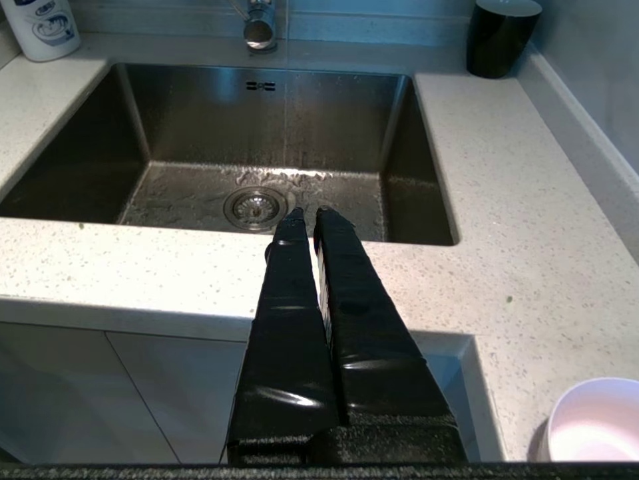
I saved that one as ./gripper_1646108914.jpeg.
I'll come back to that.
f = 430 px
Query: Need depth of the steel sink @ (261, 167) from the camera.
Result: 827 mm.
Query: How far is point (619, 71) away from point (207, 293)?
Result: 495 mm.
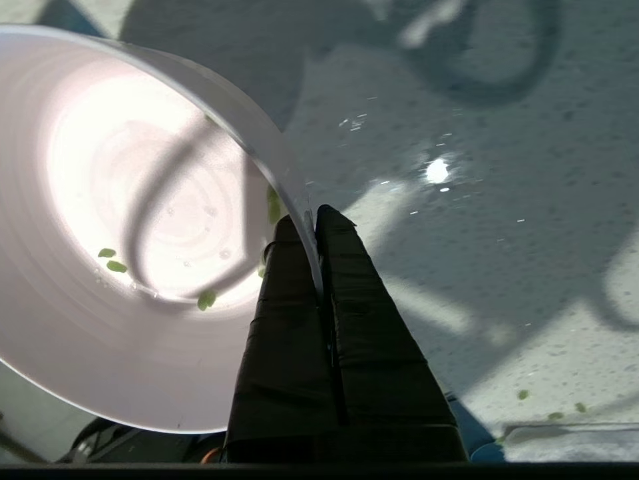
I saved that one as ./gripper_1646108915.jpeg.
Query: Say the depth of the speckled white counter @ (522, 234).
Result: 194 mm.
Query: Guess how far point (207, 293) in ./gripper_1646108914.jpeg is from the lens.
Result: 364 mm.
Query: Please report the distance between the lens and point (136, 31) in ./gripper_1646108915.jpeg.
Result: 165 mm.
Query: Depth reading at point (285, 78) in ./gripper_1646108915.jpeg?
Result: 168 mm.
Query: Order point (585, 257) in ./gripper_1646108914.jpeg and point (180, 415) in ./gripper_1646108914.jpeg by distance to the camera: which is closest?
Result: Point (585, 257) in ./gripper_1646108914.jpeg.
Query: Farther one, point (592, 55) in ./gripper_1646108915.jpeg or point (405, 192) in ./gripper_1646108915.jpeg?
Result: Point (405, 192) in ./gripper_1646108915.jpeg.
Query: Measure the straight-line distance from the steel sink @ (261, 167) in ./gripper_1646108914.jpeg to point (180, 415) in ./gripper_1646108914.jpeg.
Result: 468 mm.
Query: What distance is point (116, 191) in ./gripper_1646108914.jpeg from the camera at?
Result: 703 mm.
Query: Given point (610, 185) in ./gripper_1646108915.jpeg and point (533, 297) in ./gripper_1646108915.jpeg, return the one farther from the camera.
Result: Point (533, 297) in ./gripper_1646108915.jpeg.
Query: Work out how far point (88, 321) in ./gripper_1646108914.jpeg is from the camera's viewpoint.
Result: 361 mm.
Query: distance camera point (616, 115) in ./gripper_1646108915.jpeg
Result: 164 mm.
